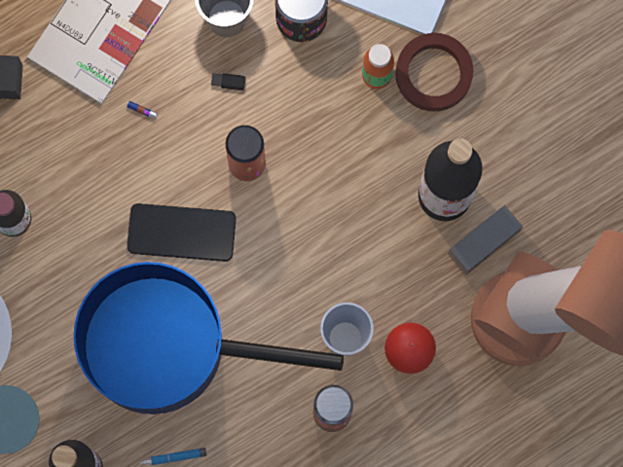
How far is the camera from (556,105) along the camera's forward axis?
3.054 metres

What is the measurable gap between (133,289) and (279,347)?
259mm

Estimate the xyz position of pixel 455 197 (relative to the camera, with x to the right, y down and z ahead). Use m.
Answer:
(0.192, -0.048, 2.853)

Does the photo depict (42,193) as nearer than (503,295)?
No

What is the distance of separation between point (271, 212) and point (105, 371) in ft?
1.060

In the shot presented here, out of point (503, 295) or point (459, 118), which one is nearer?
point (503, 295)

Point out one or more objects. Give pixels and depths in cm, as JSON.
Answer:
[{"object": "plug", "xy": [229, 81], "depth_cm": 304.5}, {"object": "marker", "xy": [175, 456], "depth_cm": 295.1}]

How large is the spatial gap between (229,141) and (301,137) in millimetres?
170

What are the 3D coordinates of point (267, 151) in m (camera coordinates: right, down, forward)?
(-0.063, -0.117, 3.040)

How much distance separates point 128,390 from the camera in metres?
2.975

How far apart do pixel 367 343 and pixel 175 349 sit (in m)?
0.285

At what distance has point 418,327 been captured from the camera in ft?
9.652

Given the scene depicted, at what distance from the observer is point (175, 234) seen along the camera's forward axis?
3010mm

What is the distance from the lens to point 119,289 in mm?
3000

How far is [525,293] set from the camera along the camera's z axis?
2.744m

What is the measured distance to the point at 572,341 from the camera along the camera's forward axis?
9.825ft

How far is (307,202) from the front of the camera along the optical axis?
302.7 cm
